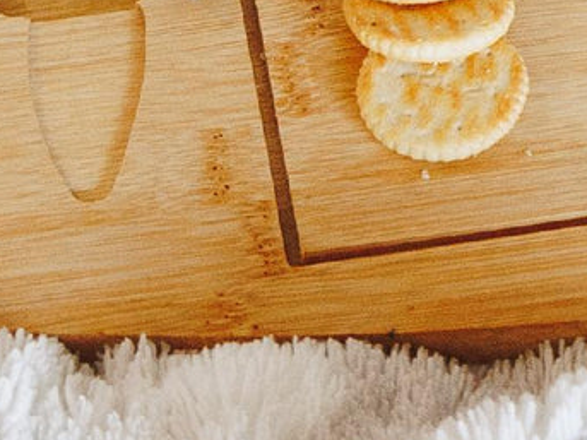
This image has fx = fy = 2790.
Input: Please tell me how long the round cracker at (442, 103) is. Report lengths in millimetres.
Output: 40 mm.
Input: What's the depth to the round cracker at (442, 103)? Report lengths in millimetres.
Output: 676 mm.
